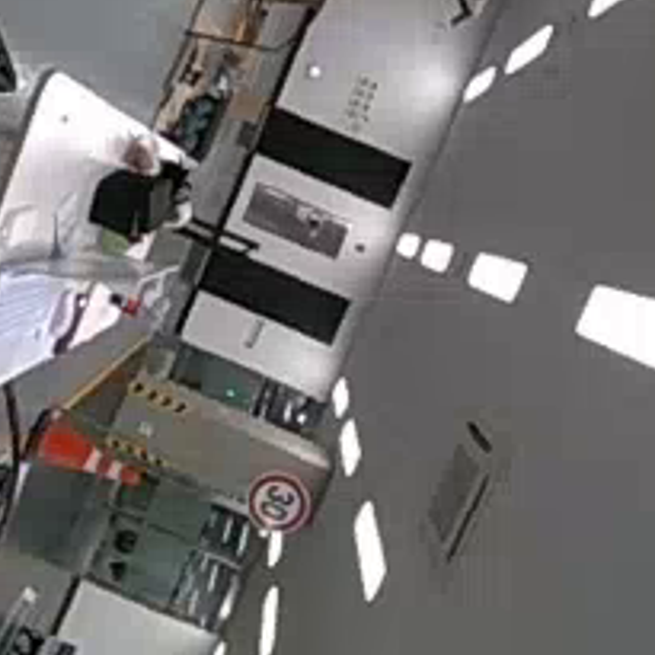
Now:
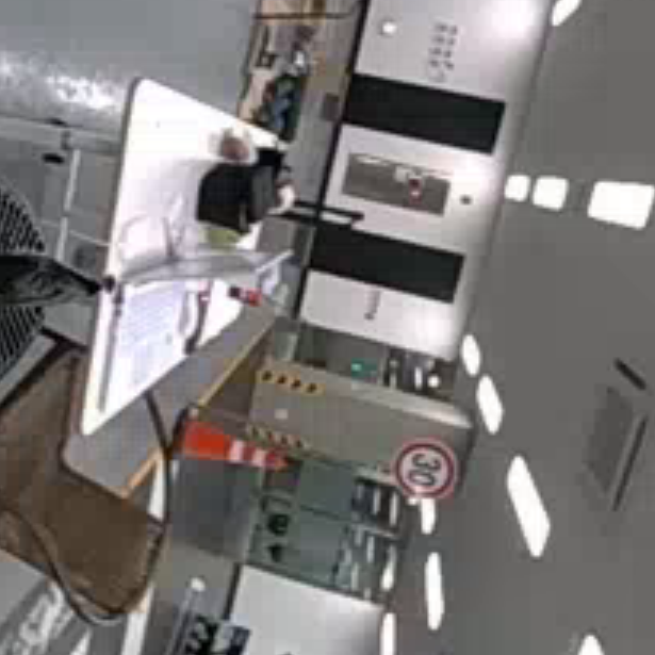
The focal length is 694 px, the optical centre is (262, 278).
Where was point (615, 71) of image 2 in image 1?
[510, 155]
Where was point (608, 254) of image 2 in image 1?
[478, 321]
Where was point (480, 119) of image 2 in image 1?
[385, 174]
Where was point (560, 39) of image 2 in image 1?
[468, 116]
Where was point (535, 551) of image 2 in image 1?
[369, 595]
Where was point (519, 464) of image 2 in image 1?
[367, 509]
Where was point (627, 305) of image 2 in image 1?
[487, 371]
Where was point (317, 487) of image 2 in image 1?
[171, 508]
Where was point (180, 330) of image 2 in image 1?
[52, 328]
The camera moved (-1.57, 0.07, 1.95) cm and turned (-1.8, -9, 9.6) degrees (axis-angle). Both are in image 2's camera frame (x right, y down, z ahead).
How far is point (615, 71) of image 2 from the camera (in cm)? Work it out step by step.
Same point in image 1: (510, 155)
Lens distortion: small
With the camera's turn undone = (510, 155) rotated by (1.8, 9, -9.6) degrees = (615, 70)
Disparity in y = 70 - 71 = -1 px, too small to triangulate
Estimated depth ~ 588.8 cm
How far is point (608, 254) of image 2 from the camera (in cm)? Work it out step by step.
Same point in image 1: (478, 321)
Lens distortion: small
With the camera's turn undone = (478, 321) rotated by (1.8, 9, -9.6) degrees = (607, 253)
Disparity in x = 607 - 608 = -1 px, too small to triangulate
Estimated depth ~ 495.3 cm
